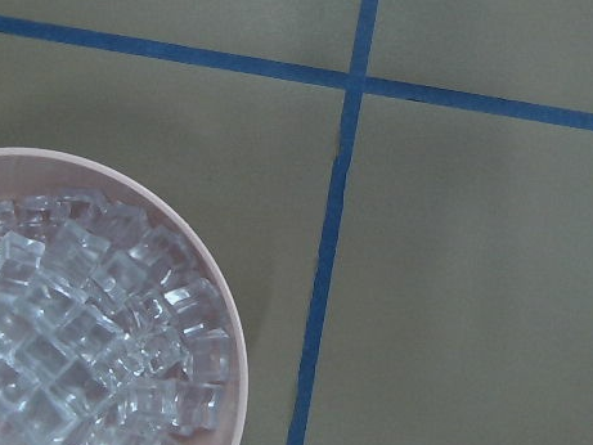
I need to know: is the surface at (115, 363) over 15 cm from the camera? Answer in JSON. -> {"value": true}
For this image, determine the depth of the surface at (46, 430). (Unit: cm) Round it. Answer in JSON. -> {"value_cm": 29}
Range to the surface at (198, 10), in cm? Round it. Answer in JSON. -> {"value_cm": 36}
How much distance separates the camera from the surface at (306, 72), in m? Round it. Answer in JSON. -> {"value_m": 0.36}
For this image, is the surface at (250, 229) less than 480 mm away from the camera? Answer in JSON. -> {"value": true}
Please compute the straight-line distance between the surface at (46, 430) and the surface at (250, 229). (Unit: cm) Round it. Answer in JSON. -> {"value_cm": 15}
